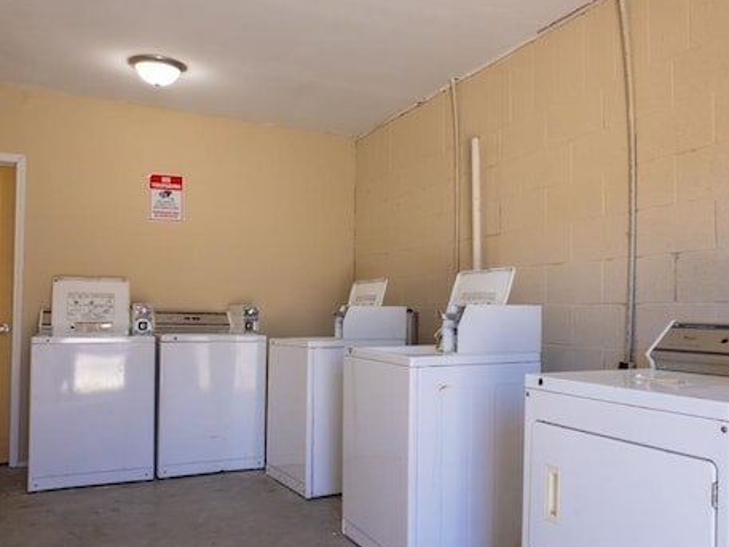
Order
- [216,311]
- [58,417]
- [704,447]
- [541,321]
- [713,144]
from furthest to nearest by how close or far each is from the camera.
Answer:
[216,311], [58,417], [541,321], [713,144], [704,447]

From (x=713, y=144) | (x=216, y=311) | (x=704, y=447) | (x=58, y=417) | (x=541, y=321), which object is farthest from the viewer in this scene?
(x=216, y=311)

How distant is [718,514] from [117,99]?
470 centimetres

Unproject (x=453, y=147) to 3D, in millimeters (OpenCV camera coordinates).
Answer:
(589, -824, 4229)

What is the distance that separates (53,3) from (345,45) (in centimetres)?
147

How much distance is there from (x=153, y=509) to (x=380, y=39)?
2902 mm

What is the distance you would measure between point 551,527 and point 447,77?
3048 millimetres

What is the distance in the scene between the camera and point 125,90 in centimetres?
468

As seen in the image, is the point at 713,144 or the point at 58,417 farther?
the point at 58,417

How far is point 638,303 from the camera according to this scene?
9.13 ft

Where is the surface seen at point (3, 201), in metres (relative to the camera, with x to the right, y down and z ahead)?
(-2.51, -0.50, 4.80)

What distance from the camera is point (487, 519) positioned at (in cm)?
270

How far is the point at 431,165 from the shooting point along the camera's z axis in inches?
177

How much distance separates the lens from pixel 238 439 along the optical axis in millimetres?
4464

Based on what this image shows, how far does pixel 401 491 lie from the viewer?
262cm

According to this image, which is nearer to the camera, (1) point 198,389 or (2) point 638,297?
(2) point 638,297

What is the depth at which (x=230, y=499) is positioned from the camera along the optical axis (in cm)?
381

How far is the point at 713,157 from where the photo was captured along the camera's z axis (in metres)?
2.48

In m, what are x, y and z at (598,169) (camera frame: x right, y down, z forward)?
(1.13, -0.50, 3.04)

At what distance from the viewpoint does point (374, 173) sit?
5.36 meters

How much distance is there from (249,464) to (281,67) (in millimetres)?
2644

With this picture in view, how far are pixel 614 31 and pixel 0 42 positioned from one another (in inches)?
133

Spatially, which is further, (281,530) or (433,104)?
(433,104)
